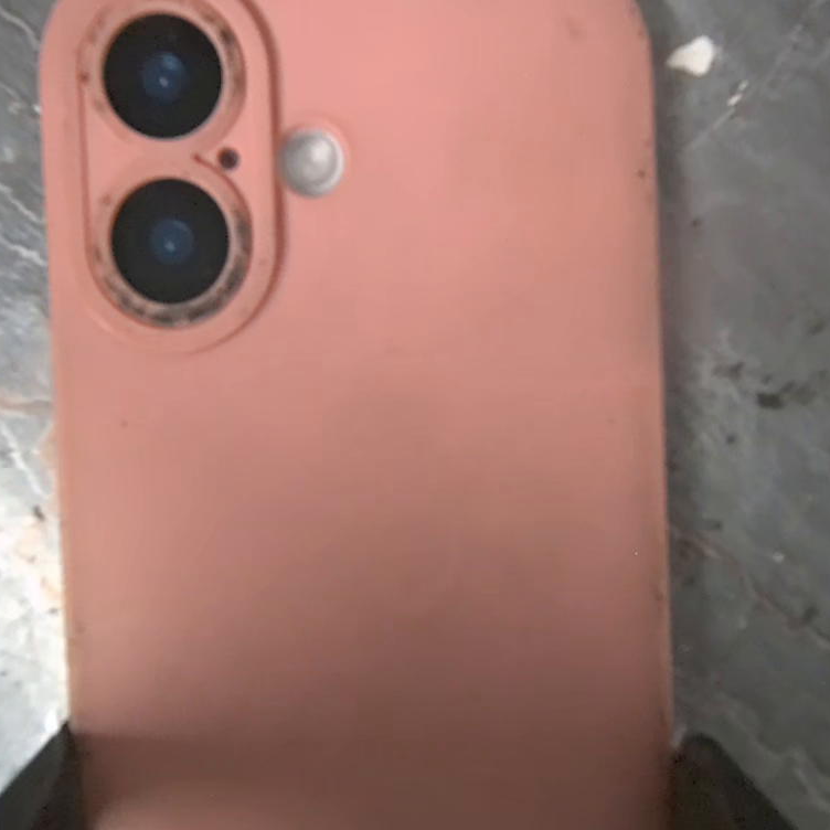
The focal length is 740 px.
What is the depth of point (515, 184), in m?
0.089
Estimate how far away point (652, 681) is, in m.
0.090
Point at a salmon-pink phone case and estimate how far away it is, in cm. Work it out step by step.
Location: (365, 443)
Edges: (61, 490), (662, 471)
Size in pixels = sqrt((662 - 61)^2 + (490 - 471)^2) = 601 px
True size: about 7.2 cm
Depth = focal length * true size / size in pixels = 740 * 7.2 / 601 = 8.9 cm
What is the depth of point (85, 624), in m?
0.088
